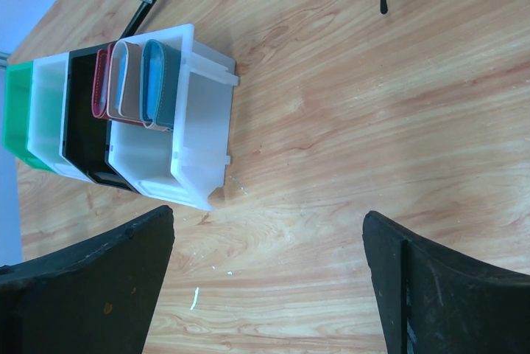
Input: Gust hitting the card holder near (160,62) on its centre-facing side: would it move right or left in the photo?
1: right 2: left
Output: 2
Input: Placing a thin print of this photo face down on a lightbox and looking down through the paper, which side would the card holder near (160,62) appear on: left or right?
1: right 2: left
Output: 1
